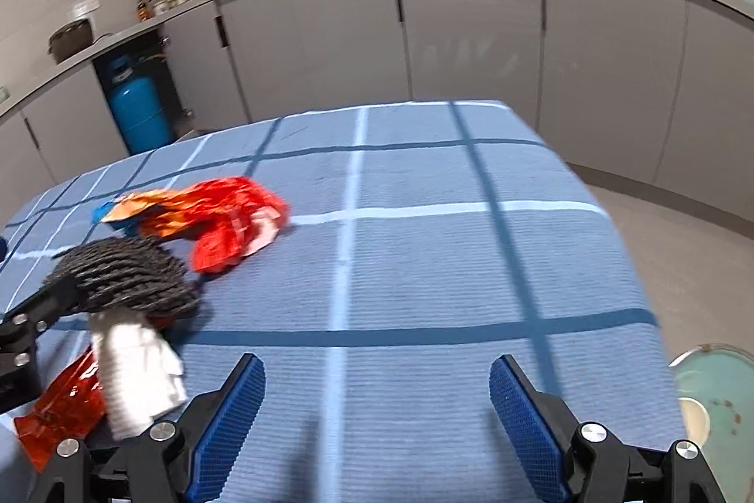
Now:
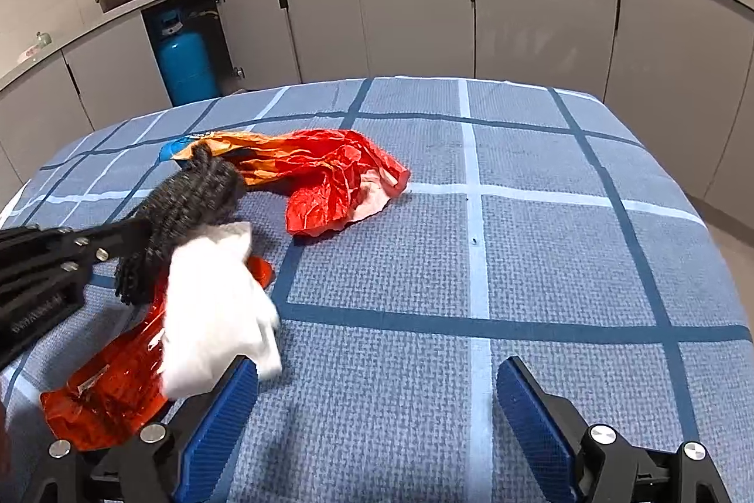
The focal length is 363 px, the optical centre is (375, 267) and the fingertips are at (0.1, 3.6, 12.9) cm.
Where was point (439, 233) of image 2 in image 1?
[314, 258]
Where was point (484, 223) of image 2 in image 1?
[355, 244]
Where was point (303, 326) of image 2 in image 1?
[199, 348]
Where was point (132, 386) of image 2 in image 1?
[78, 405]
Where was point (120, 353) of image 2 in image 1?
[68, 381]
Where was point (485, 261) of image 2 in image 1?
[350, 279]
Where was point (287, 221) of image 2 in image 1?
[193, 262]
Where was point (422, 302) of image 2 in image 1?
[291, 320]
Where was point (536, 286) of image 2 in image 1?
[395, 296]
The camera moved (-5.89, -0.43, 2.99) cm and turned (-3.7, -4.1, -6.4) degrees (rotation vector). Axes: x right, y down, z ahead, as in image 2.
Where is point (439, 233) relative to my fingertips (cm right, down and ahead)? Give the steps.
Match in image 1: (314, 258)
Lens distortion: small
With the camera's turn undone = (314, 258) rotated by (3.7, 4.1, 6.4) degrees = (343, 229)
Disparity in x = 343 − 439 = -96 px
Pixels from centre = 343 − 375 = -32 px
Depth = (focal length × move right − pixels from centre × move ahead) ÷ disparity = (363 × (-5.89) − (-32) × 2.99) ÷ (-96) = (-2138.07 − (-95.68)) ÷ (-96) = -2042.39 ÷ (-96) = 21.3 cm
Right of the camera = (x − centre x) × depth ÷ focal length = (439 − 375) × 21.3 ÷ 363 = 3.8 cm
Down from the camera = (y − centre y) × depth ÷ focal length = (233 − 267) × 21.3 ÷ 363 = -2.0 cm
Offset = (right, down, depth) − fingertips = (3.8, -2.0, 21.3) − (0.1, 3.6, 12.9) = (3.7, -5.6, 8.4) cm
Between the fingers? no
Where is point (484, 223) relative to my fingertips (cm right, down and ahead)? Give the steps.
Match in image 1: (355, 244)
Lens distortion: small
With the camera's turn undone = (355, 244) rotated by (3.7, 4.1, 6.4) degrees = (385, 220)
Disparity in x = 385 − 484 = -99 px
Pixels from centre = 385 − 375 = 10 px
Depth = (focal length × move right − pixels from centre × move ahead) ÷ disparity = (363 × (-5.89) − 10 × 2.99) ÷ (-99) = (-2138.07 − 29.9) ÷ (-99) = -2167.97 ÷ (-99) = 21.9 cm
Right of the camera ≈ 6.9 cm
Down from the camera ≈ -2.8 cm
Offset = (right, down, depth) − fingertips = (6.9, -2.8, 21.9) − (0.1, 3.6, 12.9) = (6.8, -6.4, 9.0) cm
Between the fingers? no
